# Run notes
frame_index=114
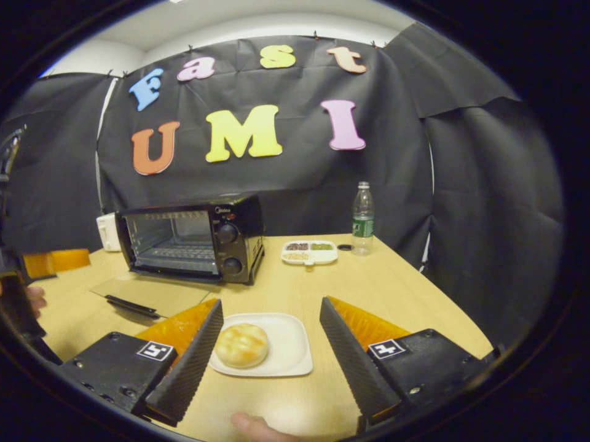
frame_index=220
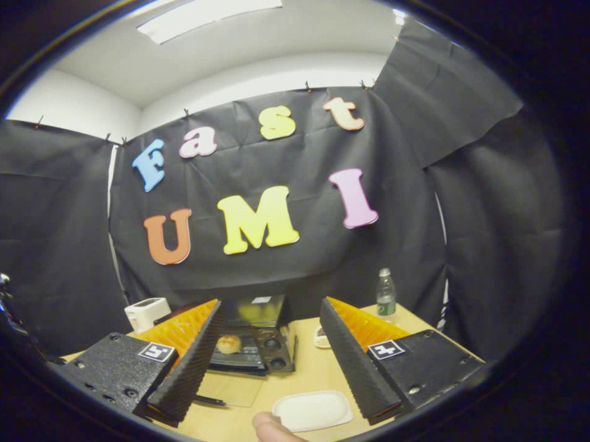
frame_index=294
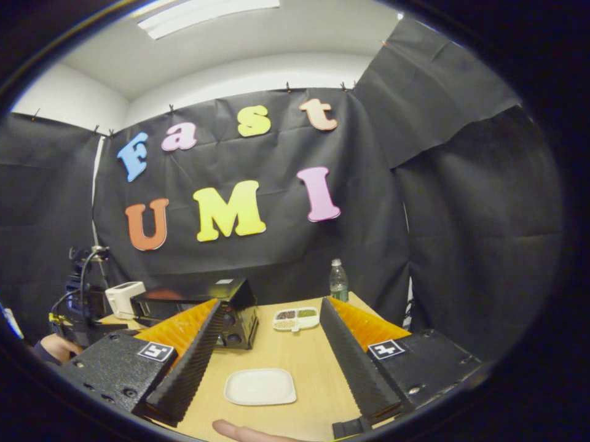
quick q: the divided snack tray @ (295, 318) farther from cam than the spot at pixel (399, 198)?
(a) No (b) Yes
(a) No
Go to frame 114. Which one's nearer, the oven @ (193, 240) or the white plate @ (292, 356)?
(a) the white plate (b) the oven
(a) the white plate
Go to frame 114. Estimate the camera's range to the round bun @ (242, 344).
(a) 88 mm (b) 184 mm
(b) 184 mm
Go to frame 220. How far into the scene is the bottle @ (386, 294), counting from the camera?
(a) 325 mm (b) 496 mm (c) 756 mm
(b) 496 mm
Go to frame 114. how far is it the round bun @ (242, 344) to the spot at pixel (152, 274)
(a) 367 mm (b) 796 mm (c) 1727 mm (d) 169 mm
(a) 367 mm
